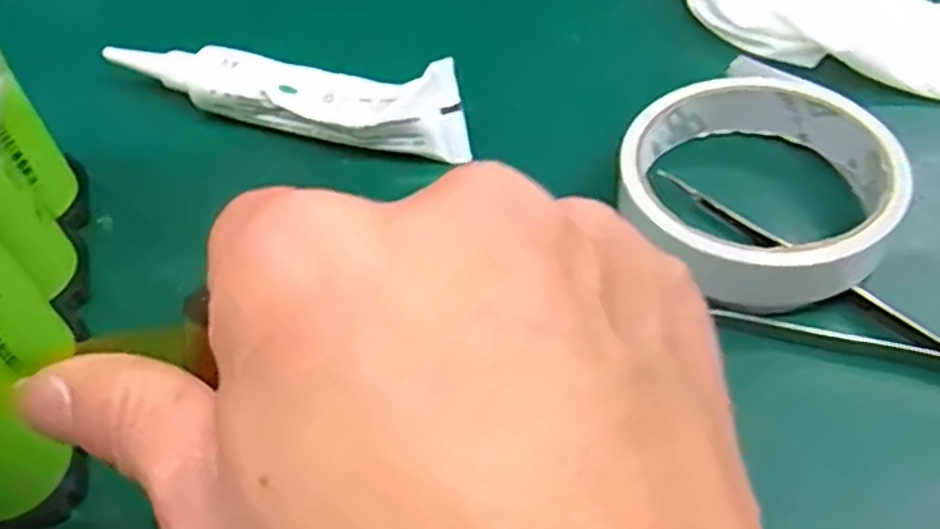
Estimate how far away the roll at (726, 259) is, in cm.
26.3
